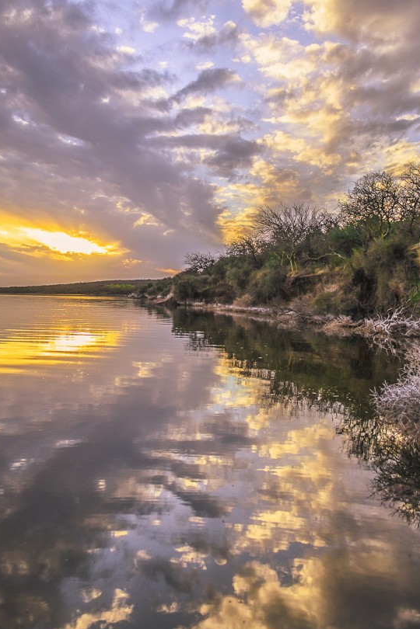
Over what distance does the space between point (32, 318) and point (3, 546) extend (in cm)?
2942

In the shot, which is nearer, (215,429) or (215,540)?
(215,540)

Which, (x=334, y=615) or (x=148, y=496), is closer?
(x=334, y=615)

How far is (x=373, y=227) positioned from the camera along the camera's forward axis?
3607cm

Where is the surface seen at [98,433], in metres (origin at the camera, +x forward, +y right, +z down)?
(6.52, -1.81, 1.94)

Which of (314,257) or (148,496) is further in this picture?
(314,257)

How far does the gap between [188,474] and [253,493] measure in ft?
2.95

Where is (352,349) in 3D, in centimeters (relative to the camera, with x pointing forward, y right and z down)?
(1794, 630, 157)

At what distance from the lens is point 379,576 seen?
10.8ft

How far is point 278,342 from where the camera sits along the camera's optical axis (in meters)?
20.2

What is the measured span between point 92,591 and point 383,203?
3811cm

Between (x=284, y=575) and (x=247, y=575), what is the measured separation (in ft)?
0.97

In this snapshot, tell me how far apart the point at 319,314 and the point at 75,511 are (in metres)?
29.5

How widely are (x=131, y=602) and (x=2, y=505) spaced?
2083mm

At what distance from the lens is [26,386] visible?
9.44 m

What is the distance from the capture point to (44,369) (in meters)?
11.6

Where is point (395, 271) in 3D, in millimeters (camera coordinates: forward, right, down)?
(27121, 12382, -2875)

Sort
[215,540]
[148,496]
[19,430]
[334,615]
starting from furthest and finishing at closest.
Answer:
[19,430]
[148,496]
[215,540]
[334,615]

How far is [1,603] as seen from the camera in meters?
2.85

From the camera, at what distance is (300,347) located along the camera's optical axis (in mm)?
18498

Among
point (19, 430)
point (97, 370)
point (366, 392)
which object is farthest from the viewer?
point (97, 370)

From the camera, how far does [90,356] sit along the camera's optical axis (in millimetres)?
14295

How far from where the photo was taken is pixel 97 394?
8.97m
